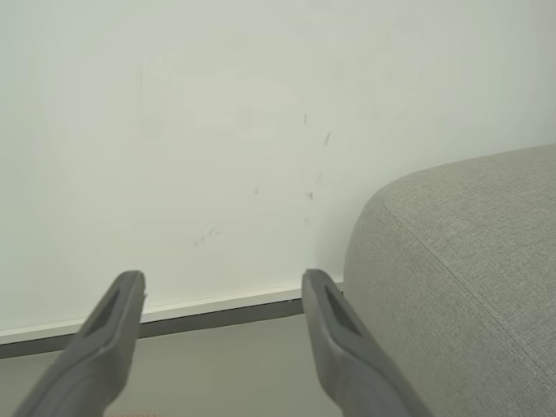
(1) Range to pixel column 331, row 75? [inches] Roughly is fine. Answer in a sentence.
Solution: From the viewpoint of this photo, pixel column 331, row 75 is 25 inches away.
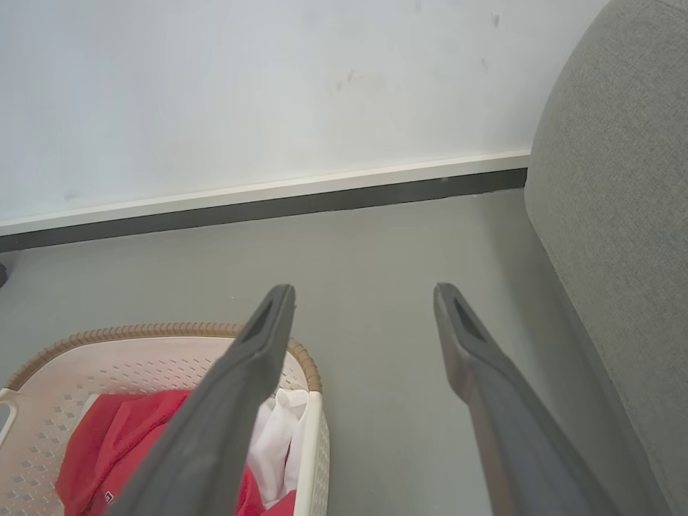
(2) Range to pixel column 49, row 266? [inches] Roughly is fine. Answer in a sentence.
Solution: From the viewpoint of this photo, pixel column 49, row 266 is 27 inches away.
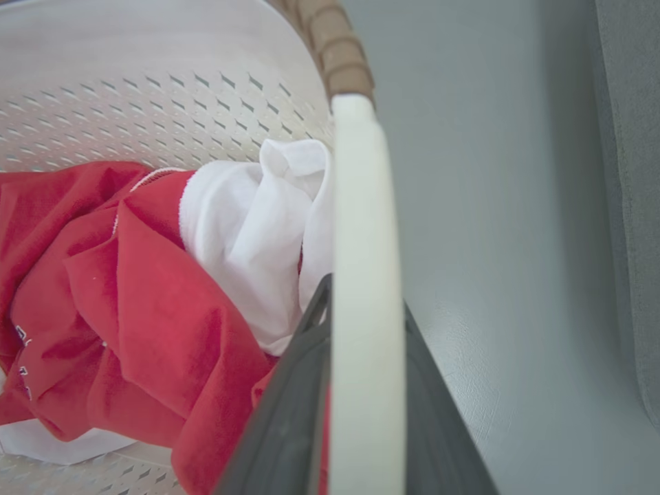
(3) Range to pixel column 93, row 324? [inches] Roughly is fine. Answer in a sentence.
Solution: From the viewpoint of this photo, pixel column 93, row 324 is 7 inches away.
